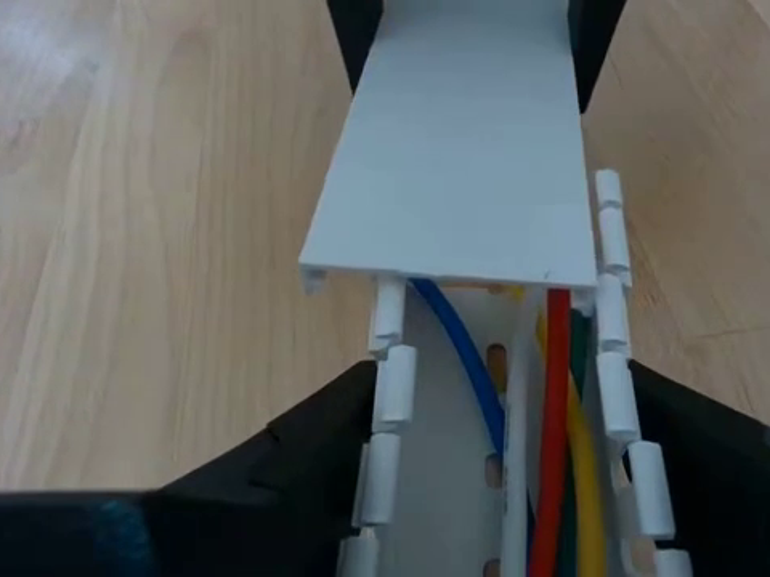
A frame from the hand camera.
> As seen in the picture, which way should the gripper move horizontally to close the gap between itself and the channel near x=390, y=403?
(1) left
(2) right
(1)
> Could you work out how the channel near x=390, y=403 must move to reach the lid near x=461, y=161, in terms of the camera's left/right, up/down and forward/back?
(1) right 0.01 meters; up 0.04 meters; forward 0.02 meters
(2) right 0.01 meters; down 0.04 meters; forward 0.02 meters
(1)
